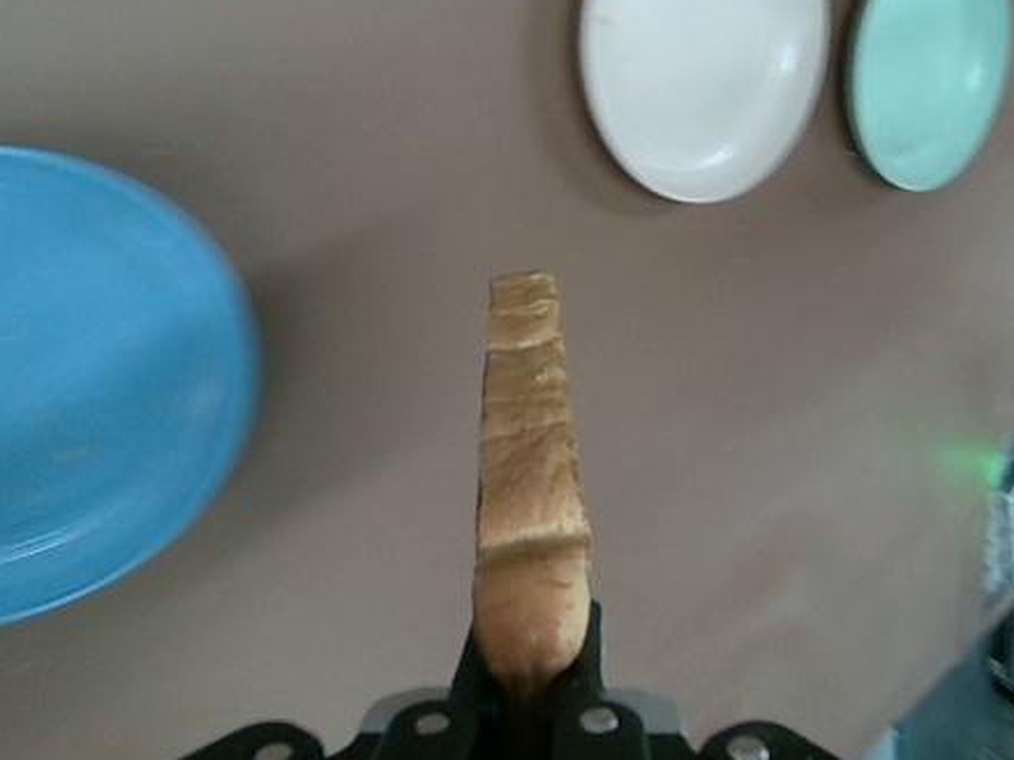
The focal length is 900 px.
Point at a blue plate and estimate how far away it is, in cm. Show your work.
Location: (54, 331)
Edge pixels: (51, 155), (51, 606)
Apparent size = 606 - 155 = 451 px
Actual size ≈ 19.6 cm
Distance = focal length × actual size / apparent size = 900 × 19.6 / 451 = 39.1 cm
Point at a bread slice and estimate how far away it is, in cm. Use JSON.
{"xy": [530, 580], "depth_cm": 13.2}
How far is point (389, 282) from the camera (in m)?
0.478
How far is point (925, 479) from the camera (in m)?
0.913
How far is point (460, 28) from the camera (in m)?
0.467
